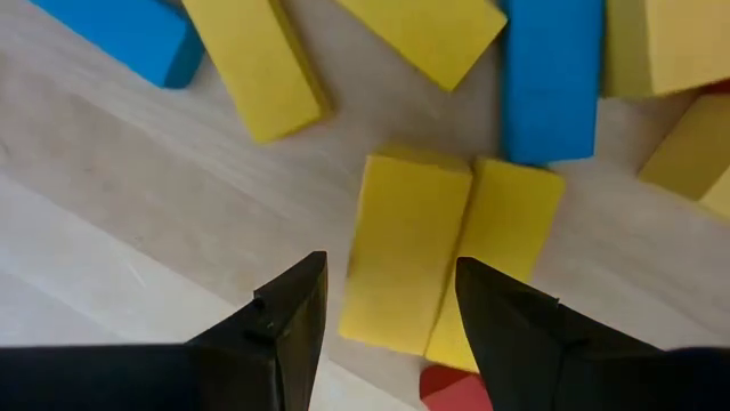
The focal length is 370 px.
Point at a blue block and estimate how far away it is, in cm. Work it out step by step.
Position in the image: (553, 35)
Opposite edges: (503, 82), (599, 82)
Apparent size = 599 - 503 = 96 px
Physical size ≈ 2.6 cm
Depth = focal length × physical size / apparent size = 370 × 2.6 / 96 = 10.0 cm
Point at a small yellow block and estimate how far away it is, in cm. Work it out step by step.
Position in the image: (414, 193)
Opposite edges: (355, 239), (451, 259)
Apparent size = √((451 - 355)² + (259 - 239)²) = 98 px
Physical size ≈ 2.8 cm
Depth = focal length × physical size / apparent size = 370 × 2.8 / 98 = 10.6 cm
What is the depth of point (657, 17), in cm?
8.5
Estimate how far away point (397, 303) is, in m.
0.112
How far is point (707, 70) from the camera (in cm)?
8.5
